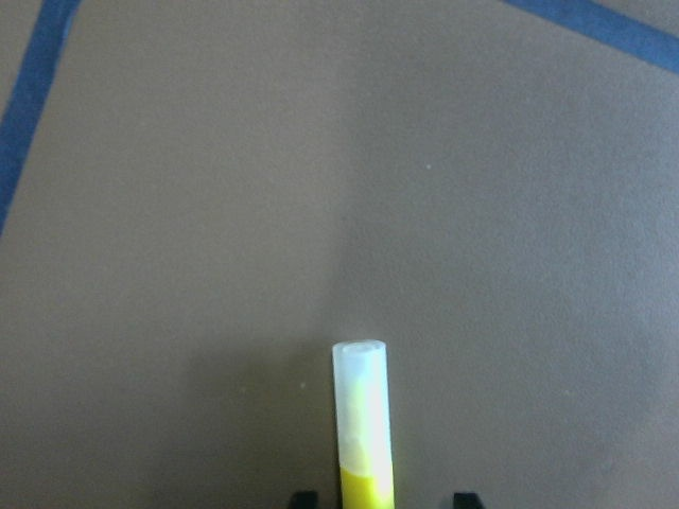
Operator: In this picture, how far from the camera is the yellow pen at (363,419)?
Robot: 5.6 inches.
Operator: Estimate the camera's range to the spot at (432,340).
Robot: 5.9 inches.
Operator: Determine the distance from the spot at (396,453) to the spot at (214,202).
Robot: 3.7 inches.
